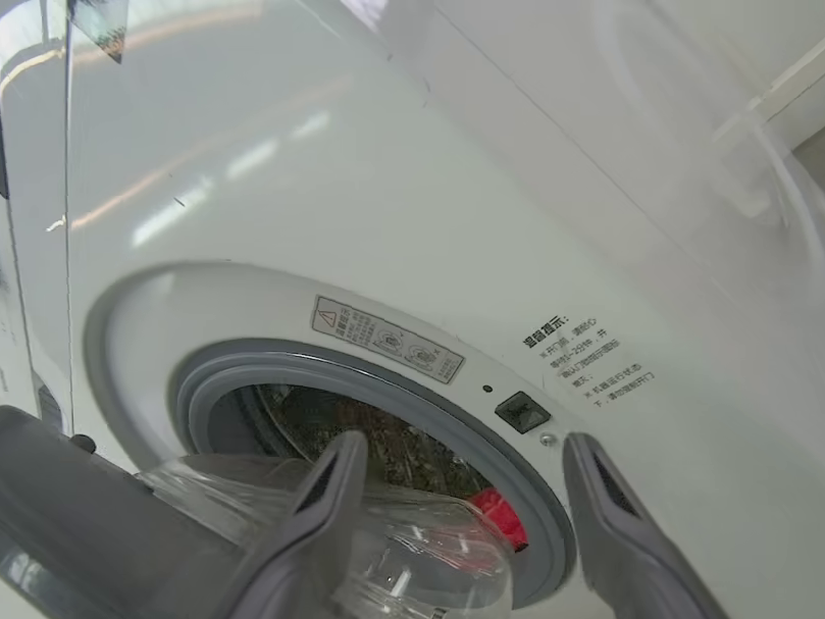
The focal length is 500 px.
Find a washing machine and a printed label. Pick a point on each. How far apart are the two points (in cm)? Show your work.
Washing machine: pixel (393, 217), depth ≈ 17.9 cm
Printed label: pixel (352, 324), depth ≈ 25.4 cm
Gap across the image ≈ 4.3 cm
Depth gap = 25.4 - 17.9 = 7.5 cm
Distance = sqrt(gap across the image^2 + depth gap^2) = sqrt(4.3^2 + 7.5^2) = 8.6 cm
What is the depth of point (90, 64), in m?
0.177
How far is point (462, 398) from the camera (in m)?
0.265
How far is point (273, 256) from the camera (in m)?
0.213
